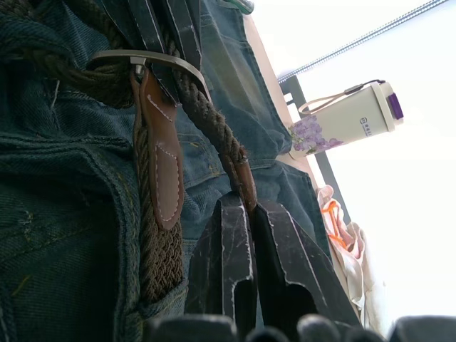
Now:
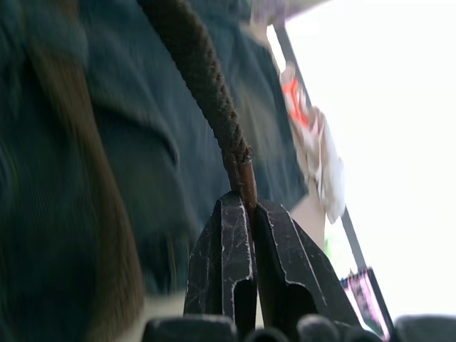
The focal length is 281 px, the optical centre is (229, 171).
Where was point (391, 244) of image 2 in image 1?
out of view
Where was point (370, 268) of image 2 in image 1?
out of view
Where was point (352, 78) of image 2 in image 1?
[390, 190]
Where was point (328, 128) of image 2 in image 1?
[369, 245]
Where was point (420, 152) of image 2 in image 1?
out of view
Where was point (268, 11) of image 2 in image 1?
[308, 142]
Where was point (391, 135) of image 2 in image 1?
[439, 252]
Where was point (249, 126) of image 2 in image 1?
hidden
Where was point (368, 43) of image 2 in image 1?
[404, 158]
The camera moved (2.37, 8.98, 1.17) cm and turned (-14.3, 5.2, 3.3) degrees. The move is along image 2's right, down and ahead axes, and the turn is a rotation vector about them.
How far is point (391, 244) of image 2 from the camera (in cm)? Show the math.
Match in image 1: out of view, so can't triangulate
Depth by eye ≈ 88.5 cm
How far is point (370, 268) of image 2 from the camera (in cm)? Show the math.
Match in image 1: out of view, so can't triangulate
Depth by eye ≈ 76.2 cm
